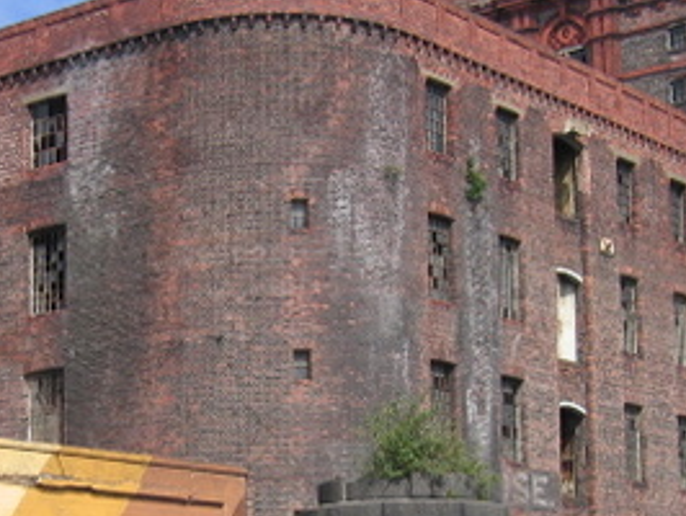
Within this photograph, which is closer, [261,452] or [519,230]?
[261,452]

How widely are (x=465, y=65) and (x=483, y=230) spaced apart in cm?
371

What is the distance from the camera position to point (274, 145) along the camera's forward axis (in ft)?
125

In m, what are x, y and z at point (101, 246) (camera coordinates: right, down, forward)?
(-5.10, -0.26, 39.42)

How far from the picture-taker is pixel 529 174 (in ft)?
146

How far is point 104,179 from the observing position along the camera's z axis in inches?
1563

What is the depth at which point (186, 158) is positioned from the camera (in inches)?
1507

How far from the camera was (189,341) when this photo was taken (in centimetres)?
3728

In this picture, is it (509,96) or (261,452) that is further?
(509,96)

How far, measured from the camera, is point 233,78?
1510 inches

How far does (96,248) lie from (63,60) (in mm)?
4635

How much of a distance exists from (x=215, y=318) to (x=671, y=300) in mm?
16662

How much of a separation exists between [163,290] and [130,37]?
5738 mm

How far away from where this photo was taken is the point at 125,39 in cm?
3999

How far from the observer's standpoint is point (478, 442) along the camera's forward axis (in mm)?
40580

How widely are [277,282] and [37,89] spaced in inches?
328

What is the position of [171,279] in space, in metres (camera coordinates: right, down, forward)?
(-3.48, 0.44, 37.86)

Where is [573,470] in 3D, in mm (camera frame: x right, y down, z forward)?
(5514, 5097, 45011)

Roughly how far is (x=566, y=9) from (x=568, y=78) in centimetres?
1988

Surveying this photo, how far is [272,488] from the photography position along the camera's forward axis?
36598 mm
